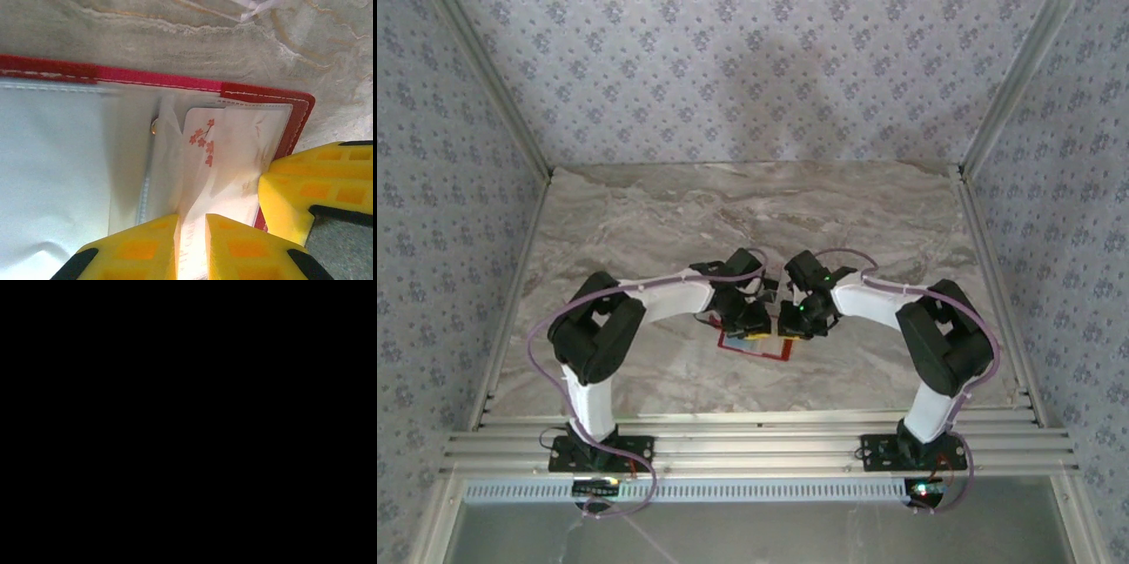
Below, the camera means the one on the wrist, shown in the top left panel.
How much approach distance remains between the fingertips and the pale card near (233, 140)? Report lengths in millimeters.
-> 18 mm.
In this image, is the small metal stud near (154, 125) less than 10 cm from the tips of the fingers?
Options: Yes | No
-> Yes
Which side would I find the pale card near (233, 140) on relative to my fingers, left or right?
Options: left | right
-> right
